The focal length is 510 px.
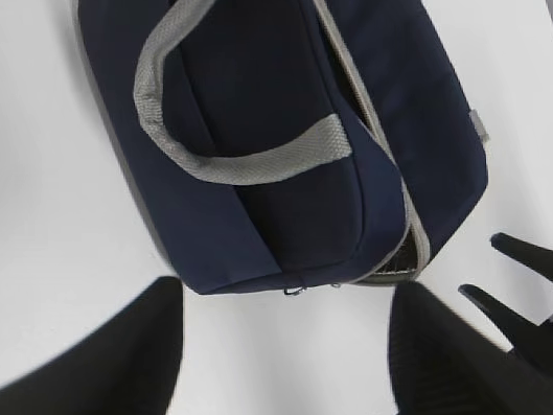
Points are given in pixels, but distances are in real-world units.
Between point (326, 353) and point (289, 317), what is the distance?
0.166 ft

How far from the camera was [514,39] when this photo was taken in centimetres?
63.1

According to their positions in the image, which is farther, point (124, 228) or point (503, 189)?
point (503, 189)

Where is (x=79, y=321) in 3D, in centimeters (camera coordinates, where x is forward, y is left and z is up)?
(33.9, 12.7, -7.4)

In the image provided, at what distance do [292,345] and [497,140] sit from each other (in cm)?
34.9

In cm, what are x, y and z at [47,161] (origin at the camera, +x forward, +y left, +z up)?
(33.7, 14.9, 3.0)

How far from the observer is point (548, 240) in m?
0.621

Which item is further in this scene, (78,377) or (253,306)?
(253,306)

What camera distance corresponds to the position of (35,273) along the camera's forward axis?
0.327m

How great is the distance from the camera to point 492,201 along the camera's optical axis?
0.578 m

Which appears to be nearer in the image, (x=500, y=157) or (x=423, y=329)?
(x=423, y=329)

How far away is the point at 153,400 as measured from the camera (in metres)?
0.097

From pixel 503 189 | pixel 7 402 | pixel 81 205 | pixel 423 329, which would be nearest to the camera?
pixel 7 402

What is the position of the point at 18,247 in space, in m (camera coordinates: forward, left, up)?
(0.323, 0.159, -0.024)

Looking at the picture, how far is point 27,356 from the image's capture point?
12.61 inches

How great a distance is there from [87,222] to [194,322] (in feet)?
0.350

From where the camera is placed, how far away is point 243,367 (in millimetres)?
401

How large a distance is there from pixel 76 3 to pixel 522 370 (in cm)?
37.1

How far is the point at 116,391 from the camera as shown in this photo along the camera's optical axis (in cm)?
7.5

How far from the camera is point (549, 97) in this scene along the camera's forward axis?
0.654 meters

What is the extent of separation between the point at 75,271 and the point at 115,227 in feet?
0.125

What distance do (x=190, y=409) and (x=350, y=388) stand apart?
15.0 centimetres

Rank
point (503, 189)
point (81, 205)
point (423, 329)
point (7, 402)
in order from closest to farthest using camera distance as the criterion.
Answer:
point (7, 402)
point (423, 329)
point (81, 205)
point (503, 189)
